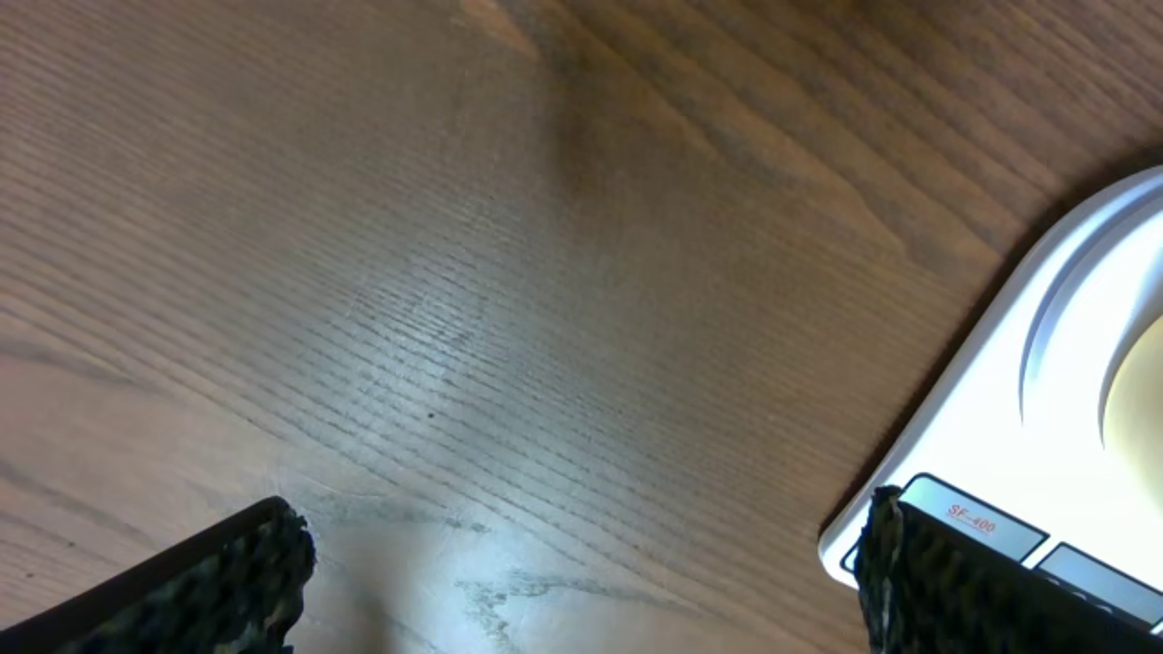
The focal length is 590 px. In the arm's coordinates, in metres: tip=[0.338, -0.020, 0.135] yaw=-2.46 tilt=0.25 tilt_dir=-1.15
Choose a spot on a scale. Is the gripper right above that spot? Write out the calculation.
Scale: pixel (1000, 462)
Spot straight below the gripper: (560, 335)
Gap right in the picture ≈ 0.173 m
Gap up in the picture ≈ -0.046 m
Picture right, in the arm's axes = (cos(yaw), sin(yaw)) = (cos(-2.46), sin(-2.46)) = (-0.777, -0.630)
Picture up, in the arm's axes = (-sin(yaw), cos(yaw)) = (0.630, -0.777)
Move = gap right * picture right + gap up * picture up = 0.173 * (-0.777, -0.630) + (-0.046) * (0.630, -0.777) = (-0.163, -0.073) m
Target = tip + move = (0.338, -0.020) + (-0.163, -0.073) = (0.175, -0.093) m
Length of the move = sqrt((-0.163)^2 + (-0.073)^2) = 0.179 m
Lined up (within 0.02 m)? 0.179 >= 0.02, so no
